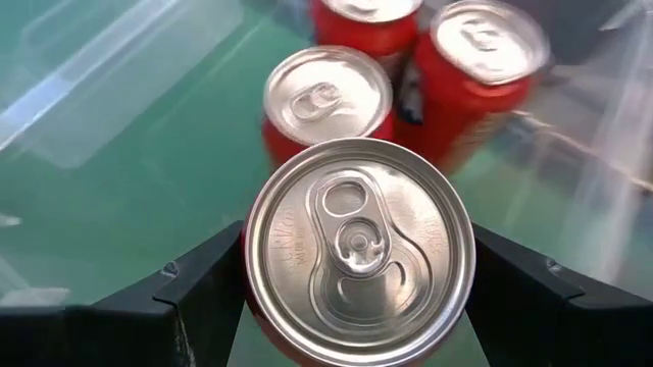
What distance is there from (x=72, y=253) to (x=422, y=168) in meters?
0.27

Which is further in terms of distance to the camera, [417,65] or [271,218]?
[417,65]

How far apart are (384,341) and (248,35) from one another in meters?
0.33

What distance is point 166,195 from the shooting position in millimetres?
267

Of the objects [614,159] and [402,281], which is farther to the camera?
[614,159]

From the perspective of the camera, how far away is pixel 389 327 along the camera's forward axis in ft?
0.27

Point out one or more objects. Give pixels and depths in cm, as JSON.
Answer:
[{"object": "red soda can", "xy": [359, 250], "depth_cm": 8.7}]

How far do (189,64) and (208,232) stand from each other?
0.566 ft

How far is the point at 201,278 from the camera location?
6.9 cm

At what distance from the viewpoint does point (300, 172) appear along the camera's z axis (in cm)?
9.5

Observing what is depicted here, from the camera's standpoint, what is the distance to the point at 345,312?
0.08 m

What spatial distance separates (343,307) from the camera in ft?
0.28

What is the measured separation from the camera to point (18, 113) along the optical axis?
0.29m

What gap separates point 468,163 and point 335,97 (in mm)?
182

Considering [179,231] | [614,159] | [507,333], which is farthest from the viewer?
[614,159]

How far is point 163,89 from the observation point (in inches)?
12.15

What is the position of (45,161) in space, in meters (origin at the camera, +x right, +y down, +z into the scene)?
(-0.235, -0.018, 0.276)

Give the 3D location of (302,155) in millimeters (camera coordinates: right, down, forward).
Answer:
(-7, -8, 95)
